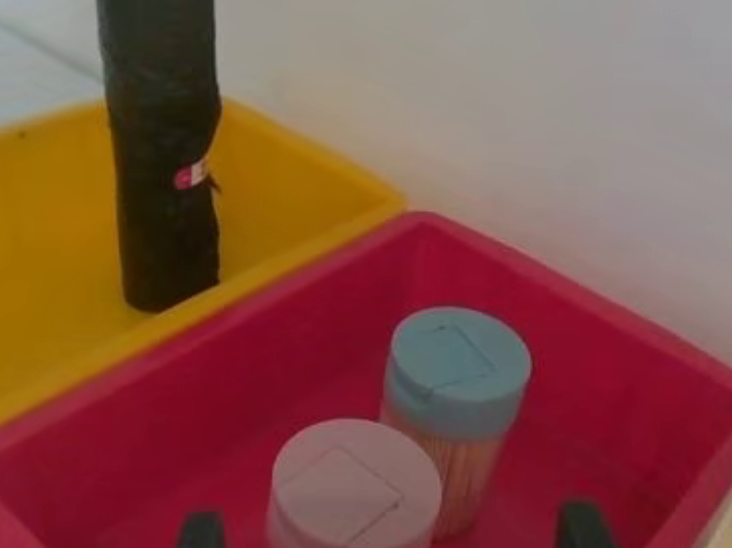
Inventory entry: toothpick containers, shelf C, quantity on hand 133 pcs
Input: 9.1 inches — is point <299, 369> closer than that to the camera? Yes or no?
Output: No.
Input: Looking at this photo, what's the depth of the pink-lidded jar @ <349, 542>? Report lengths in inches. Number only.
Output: 8.1
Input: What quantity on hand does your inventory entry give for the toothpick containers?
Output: The entry gives a quantity on hand of 133 pcs.
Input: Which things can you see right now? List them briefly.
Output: Two lidded containers, two bins, a black cylindrical object, a pale wall, dark gripper tips
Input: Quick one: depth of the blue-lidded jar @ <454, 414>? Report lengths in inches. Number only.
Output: 10.2
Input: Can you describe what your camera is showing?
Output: Two plastic containers, one with a pale pink lid and one with a blue lid, are in a red bin, next to a yellow bin with a dark upright cylindrical object in it.
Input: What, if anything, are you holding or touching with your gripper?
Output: Nothing that can be seen
